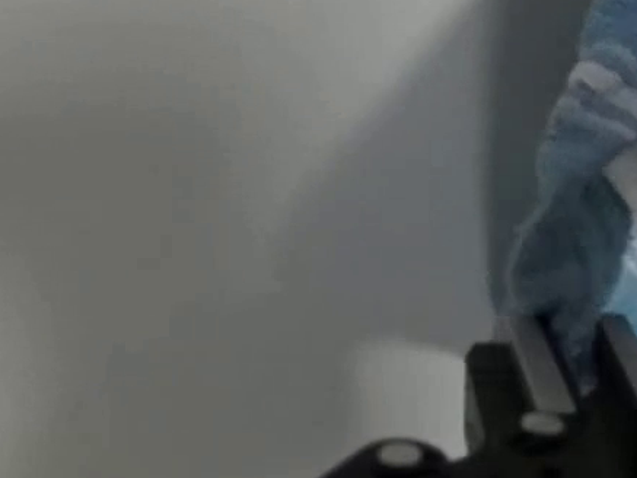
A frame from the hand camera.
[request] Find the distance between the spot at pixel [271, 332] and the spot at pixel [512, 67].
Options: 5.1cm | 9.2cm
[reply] 9.2cm
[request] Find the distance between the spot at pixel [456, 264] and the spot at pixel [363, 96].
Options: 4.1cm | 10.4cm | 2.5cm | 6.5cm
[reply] 6.5cm
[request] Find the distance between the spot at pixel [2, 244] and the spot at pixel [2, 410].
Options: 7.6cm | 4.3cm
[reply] 4.3cm
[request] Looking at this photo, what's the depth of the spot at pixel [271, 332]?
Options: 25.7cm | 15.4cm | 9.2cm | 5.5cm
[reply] 25.7cm
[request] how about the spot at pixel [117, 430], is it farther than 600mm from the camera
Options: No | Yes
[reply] No
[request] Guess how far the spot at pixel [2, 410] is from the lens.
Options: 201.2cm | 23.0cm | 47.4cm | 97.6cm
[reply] 23.0cm
